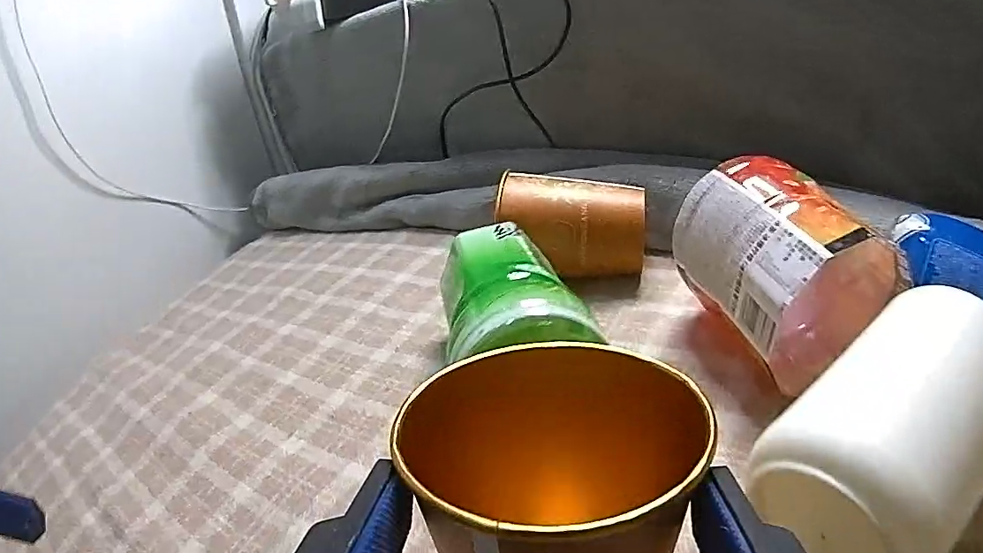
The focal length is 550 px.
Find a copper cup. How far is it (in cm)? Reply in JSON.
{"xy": [588, 229], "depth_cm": 30.2}
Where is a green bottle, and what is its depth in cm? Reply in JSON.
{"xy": [500, 289], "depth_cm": 22.3}
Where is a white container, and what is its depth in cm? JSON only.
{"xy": [883, 456], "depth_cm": 11.4}
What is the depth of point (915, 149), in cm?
27.4
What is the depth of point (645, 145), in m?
0.369
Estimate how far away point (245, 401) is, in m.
0.290
